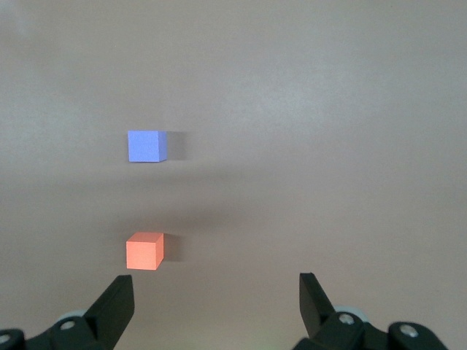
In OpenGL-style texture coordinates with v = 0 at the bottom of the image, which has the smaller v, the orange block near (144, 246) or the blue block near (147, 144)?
The orange block.
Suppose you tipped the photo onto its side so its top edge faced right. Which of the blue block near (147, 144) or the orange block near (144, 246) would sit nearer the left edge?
The orange block.
